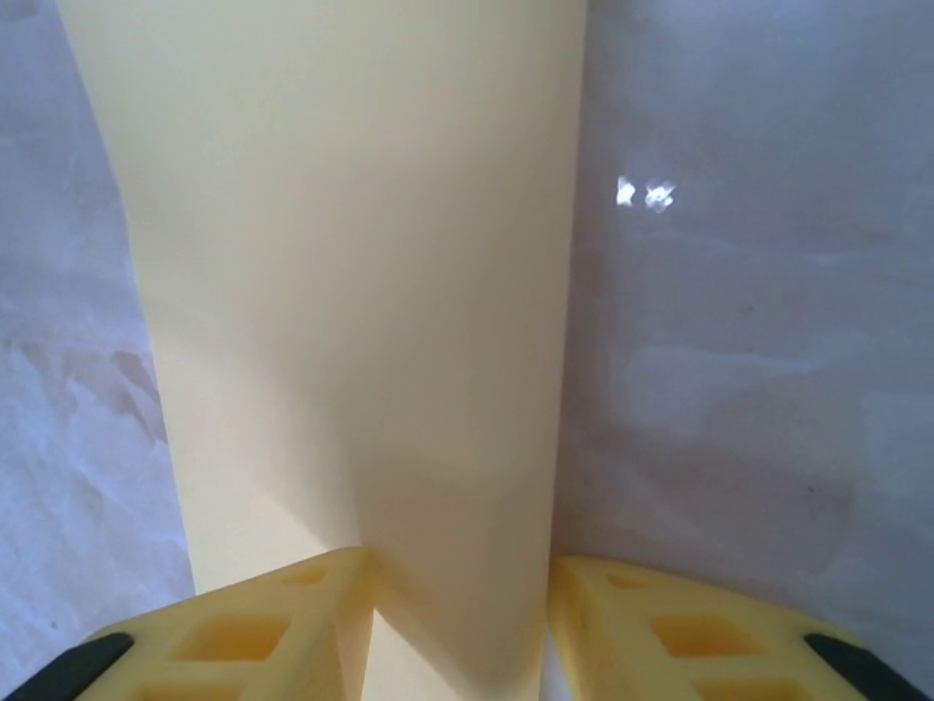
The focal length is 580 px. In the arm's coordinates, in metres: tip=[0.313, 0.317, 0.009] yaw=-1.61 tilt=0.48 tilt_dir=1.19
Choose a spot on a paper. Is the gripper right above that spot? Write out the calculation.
Paper: at (365, 263)
Going straight down, the gripper lands at: (471, 573)
Error right in the picture ≈ -0.016 m
Error up in the picture ≈ 0.049 m
Picture right, in the arm's axes = (cos(yaw), sin(yaw)) = (cos(-1.61), sin(-1.61)) = (-0.039, -0.999)
Picture up, in the arm's axes = (-sin(yaw), cos(yaw)) = (0.999, -0.039)
Move = error right * picture right + error up * picture up = -0.016 * (-0.039, -0.999) + 0.049 * (0.999, -0.039) = (0.050, 0.014) m
New position = tip + move = (0.313, 0.317) + (0.050, 0.014) = (0.363, 0.331) m
Distance to move = sqrt(0.050^2 + 0.014^2) = 0.052 m
Lined up (within 0.02 m)? 0.052 >= 0.02, so no
